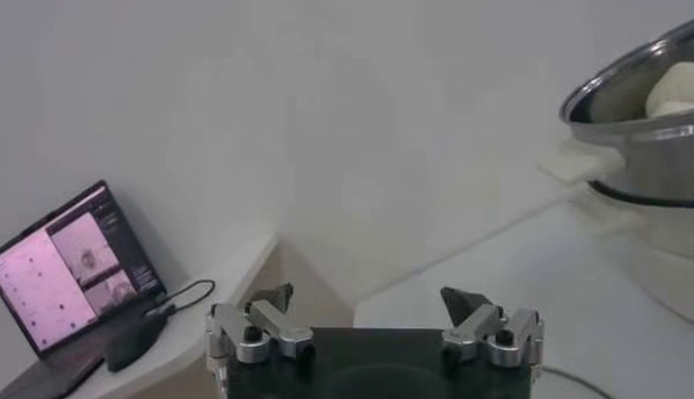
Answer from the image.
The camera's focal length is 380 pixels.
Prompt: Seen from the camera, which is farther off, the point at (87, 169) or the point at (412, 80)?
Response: The point at (87, 169)

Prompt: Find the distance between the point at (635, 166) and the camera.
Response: 29.8 centimetres

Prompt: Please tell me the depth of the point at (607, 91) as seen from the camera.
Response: 41.1 centimetres

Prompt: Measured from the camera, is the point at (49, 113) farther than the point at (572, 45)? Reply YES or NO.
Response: YES

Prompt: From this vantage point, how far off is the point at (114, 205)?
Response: 73.0 centimetres

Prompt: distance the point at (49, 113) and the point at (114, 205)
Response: 21.3 centimetres

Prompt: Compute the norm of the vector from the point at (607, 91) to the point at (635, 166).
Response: 15.7 centimetres

